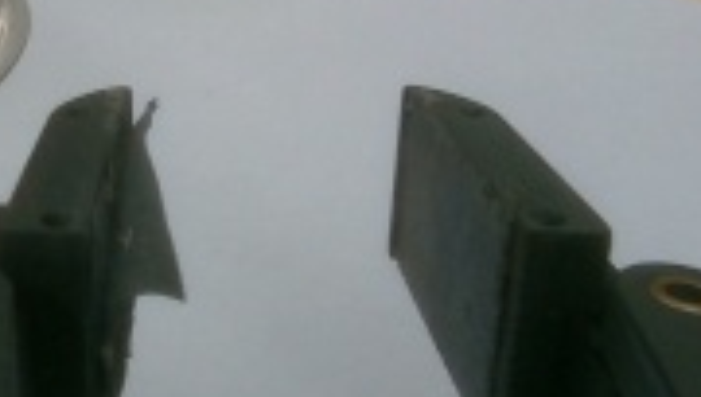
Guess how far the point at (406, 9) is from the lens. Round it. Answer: About 38 cm
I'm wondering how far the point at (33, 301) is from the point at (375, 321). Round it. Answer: About 21 cm
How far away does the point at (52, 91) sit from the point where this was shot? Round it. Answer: About 33 cm
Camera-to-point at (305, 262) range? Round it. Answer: About 29 cm
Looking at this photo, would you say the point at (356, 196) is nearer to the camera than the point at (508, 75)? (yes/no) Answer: Yes
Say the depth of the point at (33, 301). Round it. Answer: About 7 cm
